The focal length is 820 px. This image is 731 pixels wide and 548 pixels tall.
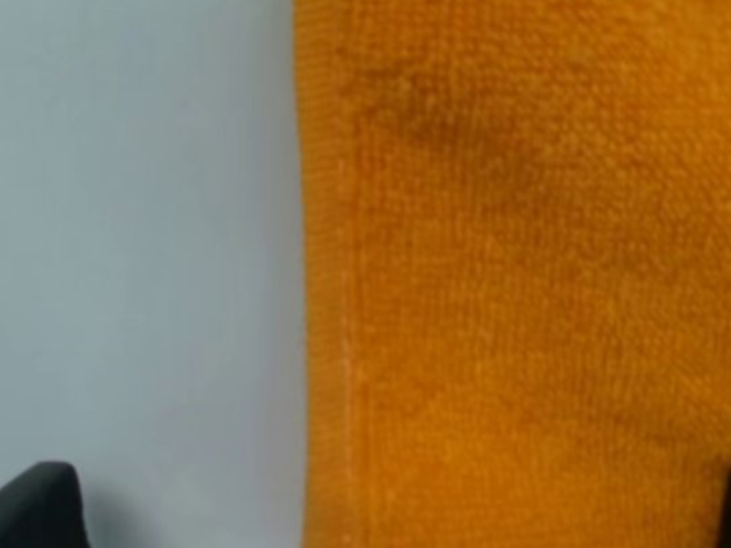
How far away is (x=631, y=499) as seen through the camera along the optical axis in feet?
0.391

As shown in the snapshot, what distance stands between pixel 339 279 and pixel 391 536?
3.7 cm

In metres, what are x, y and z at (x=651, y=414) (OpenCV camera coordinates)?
(0.040, 0.020, 0.116)

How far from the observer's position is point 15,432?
0.131m

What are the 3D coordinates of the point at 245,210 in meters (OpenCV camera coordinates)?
(-0.017, -0.009, 0.117)

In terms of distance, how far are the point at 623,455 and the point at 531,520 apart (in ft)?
0.053

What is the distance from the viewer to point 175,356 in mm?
124

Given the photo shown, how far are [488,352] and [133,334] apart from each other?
2.07 inches

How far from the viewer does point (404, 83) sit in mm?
102

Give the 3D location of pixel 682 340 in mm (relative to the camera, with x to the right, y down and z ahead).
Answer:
(43, 9, 112)

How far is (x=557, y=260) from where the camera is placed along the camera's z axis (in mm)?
111

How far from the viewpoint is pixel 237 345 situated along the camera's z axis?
123 millimetres

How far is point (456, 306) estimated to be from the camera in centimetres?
11.4

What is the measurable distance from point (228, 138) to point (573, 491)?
0.230 ft

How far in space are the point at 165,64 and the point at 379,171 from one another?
3.2 cm

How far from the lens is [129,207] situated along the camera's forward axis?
0.118 metres

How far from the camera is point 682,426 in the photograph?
116 millimetres

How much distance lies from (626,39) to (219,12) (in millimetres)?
52
